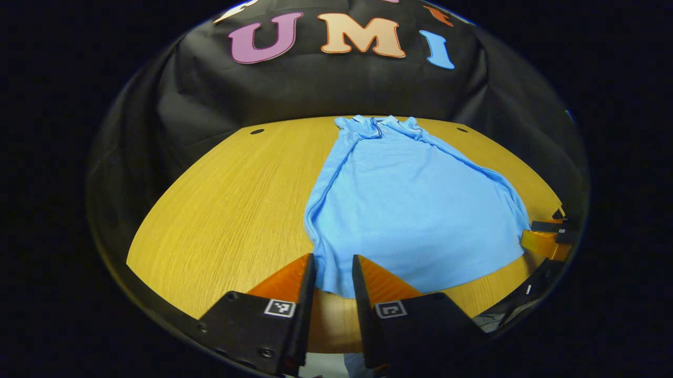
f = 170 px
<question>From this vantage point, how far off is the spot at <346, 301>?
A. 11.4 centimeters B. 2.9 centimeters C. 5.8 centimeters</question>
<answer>A. 11.4 centimeters</answer>
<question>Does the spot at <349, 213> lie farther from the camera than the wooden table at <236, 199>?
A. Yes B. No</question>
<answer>B. No</answer>
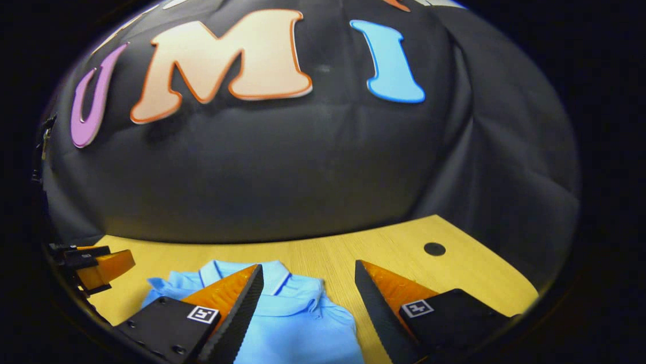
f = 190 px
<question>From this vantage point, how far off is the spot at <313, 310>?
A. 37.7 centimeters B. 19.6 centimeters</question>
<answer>B. 19.6 centimeters</answer>
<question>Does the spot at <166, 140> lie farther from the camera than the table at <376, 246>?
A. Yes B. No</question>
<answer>B. No</answer>
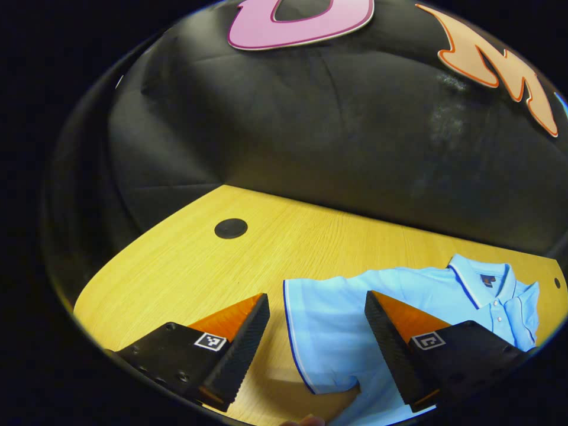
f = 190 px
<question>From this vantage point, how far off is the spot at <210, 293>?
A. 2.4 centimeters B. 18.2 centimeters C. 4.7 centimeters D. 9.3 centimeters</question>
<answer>B. 18.2 centimeters</answer>
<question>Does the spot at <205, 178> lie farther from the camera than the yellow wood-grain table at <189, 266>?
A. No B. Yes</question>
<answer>B. Yes</answer>
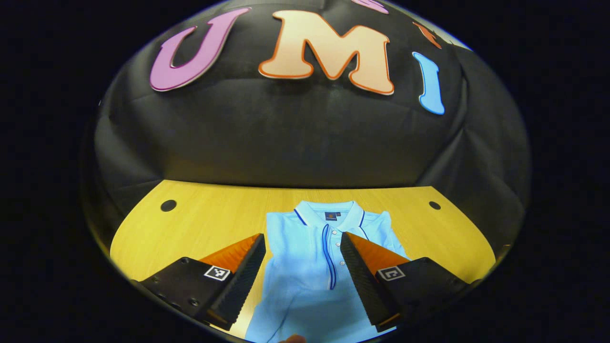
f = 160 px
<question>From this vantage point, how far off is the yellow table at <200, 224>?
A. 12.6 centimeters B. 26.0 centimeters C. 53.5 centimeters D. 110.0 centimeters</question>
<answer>B. 26.0 centimeters</answer>
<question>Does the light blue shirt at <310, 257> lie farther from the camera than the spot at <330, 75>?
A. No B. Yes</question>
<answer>A. No</answer>
